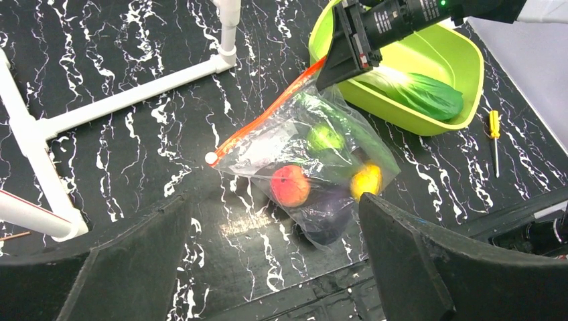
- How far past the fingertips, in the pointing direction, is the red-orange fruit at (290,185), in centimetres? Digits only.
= 16.2
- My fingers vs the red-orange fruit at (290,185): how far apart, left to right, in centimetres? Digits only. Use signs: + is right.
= 1.9
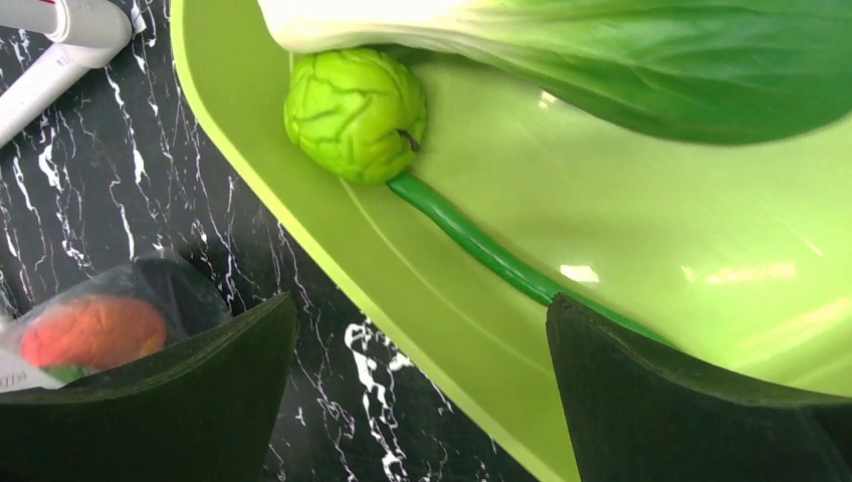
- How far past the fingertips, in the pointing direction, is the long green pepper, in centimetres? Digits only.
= 7.1
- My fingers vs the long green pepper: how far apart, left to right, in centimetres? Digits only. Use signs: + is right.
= 2.8
